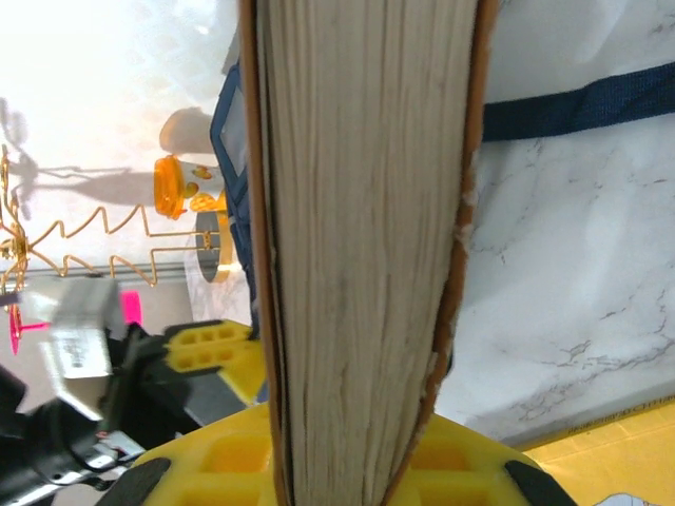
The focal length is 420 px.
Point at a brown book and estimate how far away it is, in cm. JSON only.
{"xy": [364, 90], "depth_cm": 5.4}
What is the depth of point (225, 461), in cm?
7.1
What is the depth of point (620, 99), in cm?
20.3
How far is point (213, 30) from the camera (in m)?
0.494
